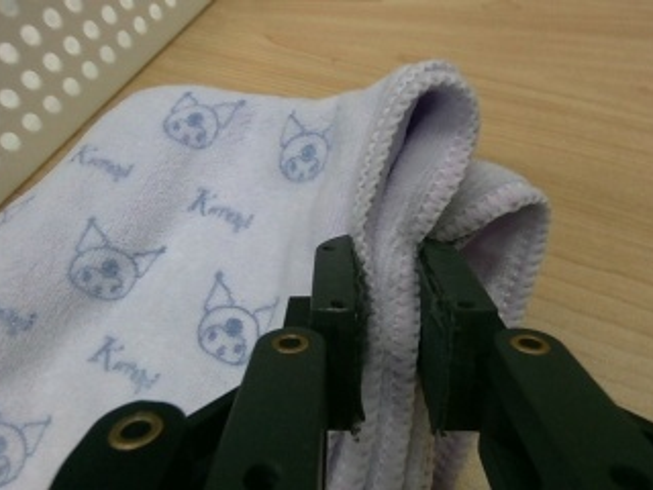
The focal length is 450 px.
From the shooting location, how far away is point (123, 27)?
0.27 meters

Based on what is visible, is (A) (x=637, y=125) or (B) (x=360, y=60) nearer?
(A) (x=637, y=125)

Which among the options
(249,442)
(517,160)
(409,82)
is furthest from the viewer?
(517,160)

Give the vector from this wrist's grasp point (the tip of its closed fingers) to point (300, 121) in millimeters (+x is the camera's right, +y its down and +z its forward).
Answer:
(-22, -49, 42)

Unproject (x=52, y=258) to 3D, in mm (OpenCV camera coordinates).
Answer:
(-84, 4, 139)

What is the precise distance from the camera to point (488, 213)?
0.294 feet

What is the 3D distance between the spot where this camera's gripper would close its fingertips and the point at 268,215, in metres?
0.05

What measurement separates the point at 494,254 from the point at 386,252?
29 millimetres

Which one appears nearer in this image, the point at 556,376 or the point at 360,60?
the point at 556,376

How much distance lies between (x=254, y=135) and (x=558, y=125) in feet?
0.42

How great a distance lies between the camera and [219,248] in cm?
14.3

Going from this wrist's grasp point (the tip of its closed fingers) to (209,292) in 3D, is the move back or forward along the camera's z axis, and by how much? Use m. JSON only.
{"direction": "forward", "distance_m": 0.021}

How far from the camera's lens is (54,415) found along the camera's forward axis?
4.89 inches

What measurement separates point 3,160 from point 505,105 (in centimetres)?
25.3

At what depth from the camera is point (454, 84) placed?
3.48 inches

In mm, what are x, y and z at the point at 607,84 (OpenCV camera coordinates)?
(127, -73, 194)

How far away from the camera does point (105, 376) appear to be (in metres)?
0.13

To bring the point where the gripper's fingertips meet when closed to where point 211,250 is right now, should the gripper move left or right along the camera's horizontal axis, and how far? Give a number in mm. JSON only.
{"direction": "left", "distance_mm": 50}

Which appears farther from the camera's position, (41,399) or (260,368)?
(41,399)

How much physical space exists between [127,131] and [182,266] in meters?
0.06

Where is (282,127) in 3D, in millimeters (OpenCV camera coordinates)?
(-15, -42, 158)

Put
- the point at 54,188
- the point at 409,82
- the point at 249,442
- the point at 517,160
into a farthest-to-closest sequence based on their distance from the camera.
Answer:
the point at 517,160 → the point at 54,188 → the point at 409,82 → the point at 249,442

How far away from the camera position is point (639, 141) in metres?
0.17

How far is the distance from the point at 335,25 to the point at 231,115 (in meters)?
0.14

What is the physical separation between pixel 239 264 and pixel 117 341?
0.04 meters

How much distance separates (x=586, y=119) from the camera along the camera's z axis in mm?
186

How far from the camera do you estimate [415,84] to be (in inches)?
3.48
